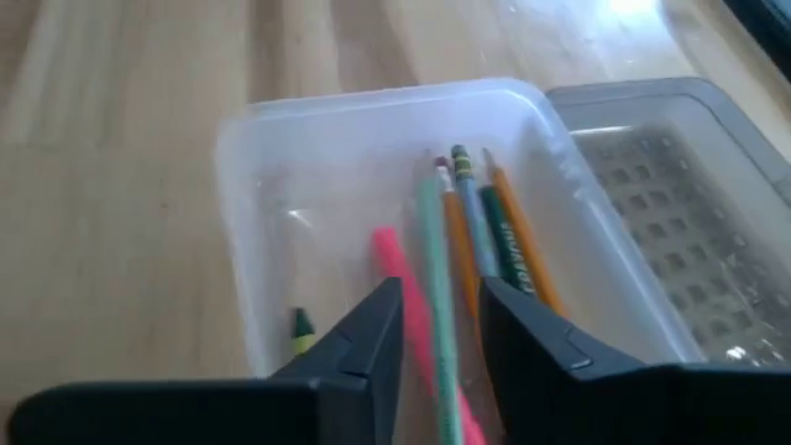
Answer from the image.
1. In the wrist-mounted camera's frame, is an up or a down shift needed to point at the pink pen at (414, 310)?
Down, in the image.
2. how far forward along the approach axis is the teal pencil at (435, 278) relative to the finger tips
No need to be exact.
4 centimetres.
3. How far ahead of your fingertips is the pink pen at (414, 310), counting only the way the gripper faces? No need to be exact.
It's 3 centimetres.
